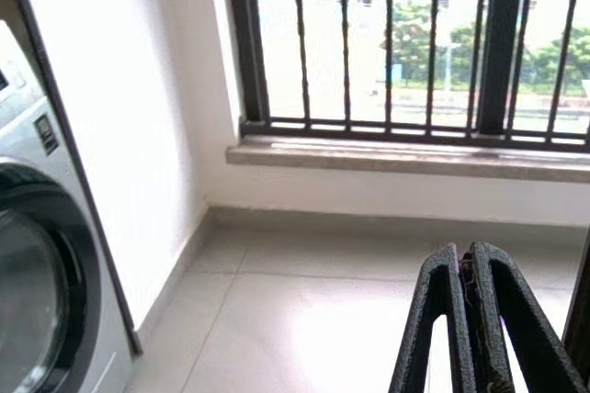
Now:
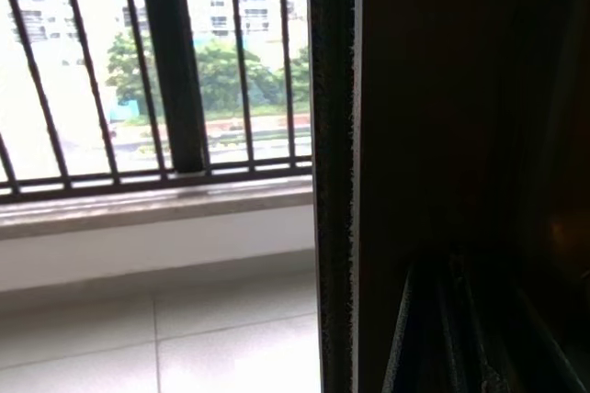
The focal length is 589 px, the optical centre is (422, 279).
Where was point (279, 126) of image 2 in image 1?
[585, 104]
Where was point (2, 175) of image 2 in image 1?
[341, 115]
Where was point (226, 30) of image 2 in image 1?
[562, 5]
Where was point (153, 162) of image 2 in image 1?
[461, 121]
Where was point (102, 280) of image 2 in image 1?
[395, 219]
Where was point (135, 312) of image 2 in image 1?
[417, 254]
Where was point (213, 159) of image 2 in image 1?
[514, 126]
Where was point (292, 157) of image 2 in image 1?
[589, 135]
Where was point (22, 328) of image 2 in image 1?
[328, 246]
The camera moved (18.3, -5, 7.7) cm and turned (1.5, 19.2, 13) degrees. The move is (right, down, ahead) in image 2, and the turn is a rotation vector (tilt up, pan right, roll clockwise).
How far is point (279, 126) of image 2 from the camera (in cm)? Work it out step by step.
Match in image 1: (585, 104)
Lens distortion: small
Corrected for the turn = (585, 104) rotated by (-1.5, -19.2, -13) degrees = (345, 116)
Shift in x = 345 - 279 = 66 px
Pixels from centre = 345 - 422 = -77 px
Depth = (focal length * move right - pixels from centre * move ahead) / shift = (589 * 18.3 - (-77) * 7.7) / 66 = (10778.7 - (-592.9)) / 66 = 11371.6 / 66 = 172.3 cm
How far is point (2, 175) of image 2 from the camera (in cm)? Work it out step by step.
Match in image 1: (341, 115)
Lens distortion: too large to triangulate
Depth by eye ~ 155.7 cm
